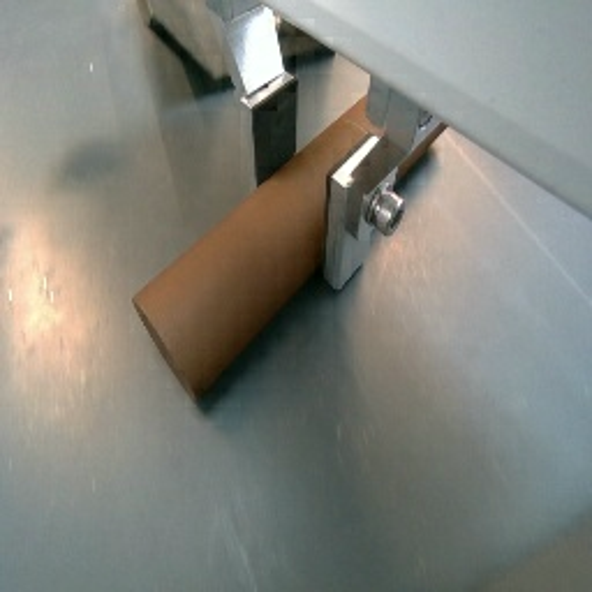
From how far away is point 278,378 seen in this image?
12.5 cm

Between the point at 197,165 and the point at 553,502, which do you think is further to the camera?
the point at 197,165

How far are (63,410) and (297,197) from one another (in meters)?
0.101

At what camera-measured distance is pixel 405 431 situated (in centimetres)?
11.5

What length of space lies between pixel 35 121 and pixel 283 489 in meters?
0.204

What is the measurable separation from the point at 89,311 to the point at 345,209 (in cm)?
10.3

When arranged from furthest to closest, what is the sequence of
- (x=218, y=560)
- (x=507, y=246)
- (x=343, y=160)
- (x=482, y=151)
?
1. (x=482, y=151)
2. (x=507, y=246)
3. (x=343, y=160)
4. (x=218, y=560)

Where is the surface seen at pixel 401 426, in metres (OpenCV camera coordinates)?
(0.036, 0.032, 0.116)

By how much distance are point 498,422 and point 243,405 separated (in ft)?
0.273

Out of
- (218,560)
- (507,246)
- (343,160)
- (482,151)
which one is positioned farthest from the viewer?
(482,151)

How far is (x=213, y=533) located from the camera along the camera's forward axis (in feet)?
0.339

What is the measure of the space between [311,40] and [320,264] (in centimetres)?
13.2

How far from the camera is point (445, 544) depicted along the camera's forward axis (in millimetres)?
100

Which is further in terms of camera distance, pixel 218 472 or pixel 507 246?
pixel 507 246

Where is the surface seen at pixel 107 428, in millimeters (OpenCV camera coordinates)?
(-60, 33, 119)

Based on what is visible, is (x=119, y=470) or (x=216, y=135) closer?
(x=119, y=470)

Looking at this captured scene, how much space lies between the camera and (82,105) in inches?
8.11

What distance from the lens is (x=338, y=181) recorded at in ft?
0.385

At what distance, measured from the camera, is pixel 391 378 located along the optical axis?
12.4 centimetres

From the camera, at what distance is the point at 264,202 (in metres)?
0.139

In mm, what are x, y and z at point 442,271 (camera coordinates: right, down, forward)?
(62, -7, 144)

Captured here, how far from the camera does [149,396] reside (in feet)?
0.406

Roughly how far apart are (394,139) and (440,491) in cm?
8.4
